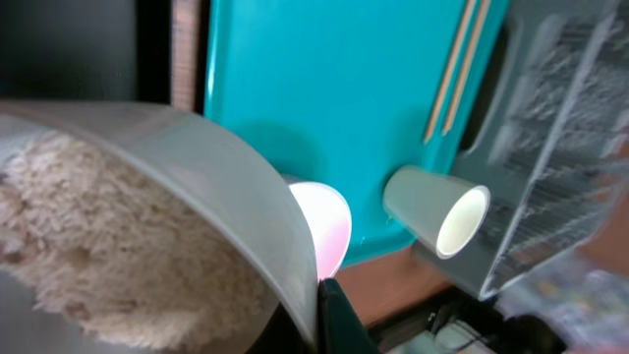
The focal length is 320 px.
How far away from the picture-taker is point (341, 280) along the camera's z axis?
38.3 cm

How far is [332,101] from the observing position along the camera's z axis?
0.880 feet

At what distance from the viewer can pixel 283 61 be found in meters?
0.229

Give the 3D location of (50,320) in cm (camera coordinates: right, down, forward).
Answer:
(-8.7, 4.7, 10.4)

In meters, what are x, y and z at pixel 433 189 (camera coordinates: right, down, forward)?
(0.117, 0.011, 0.315)

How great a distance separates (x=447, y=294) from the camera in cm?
56.9

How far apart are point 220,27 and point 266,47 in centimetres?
3.5

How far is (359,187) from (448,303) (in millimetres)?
359

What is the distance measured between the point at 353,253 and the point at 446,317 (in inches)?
12.89

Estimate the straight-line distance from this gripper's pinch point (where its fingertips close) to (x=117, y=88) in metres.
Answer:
0.161

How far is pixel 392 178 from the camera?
0.352 metres

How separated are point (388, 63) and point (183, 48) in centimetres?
17.5

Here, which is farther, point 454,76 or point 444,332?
point 444,332

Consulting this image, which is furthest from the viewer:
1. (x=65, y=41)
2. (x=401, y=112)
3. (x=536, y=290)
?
(x=536, y=290)

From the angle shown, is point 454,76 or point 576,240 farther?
point 576,240

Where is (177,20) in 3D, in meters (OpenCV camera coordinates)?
(-0.080, -0.092, 0.184)

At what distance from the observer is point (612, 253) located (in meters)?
0.849

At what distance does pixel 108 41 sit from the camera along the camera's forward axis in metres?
0.168

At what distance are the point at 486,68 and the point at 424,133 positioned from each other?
0.105m

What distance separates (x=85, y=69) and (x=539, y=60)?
38.8 cm

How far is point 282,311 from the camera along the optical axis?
0.225 ft

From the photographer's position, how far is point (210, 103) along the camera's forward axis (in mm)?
206

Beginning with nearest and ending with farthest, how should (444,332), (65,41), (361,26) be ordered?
(65,41) → (361,26) → (444,332)

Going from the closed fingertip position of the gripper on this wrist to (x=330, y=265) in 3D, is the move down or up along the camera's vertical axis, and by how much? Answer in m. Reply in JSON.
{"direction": "down", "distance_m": 0.043}

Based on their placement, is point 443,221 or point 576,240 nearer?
point 443,221

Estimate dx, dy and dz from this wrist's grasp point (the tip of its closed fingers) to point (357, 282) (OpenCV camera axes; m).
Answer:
(0.054, 0.099, 0.310)

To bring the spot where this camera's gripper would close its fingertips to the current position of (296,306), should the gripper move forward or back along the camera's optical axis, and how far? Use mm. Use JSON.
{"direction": "back", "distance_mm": 30}
